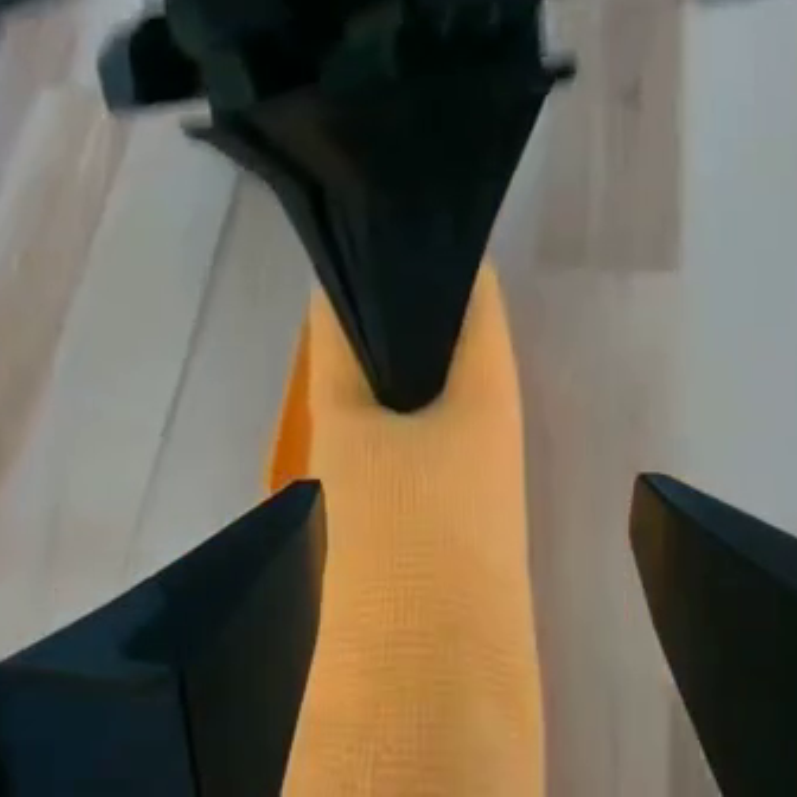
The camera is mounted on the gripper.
- From the tips of the fingers, how far forward along the approach axis is the orange cloth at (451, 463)?
- 0.056 metres.
- Is the arm lined up on the orange cloth, give or take 0.042 metres?
- Yes.
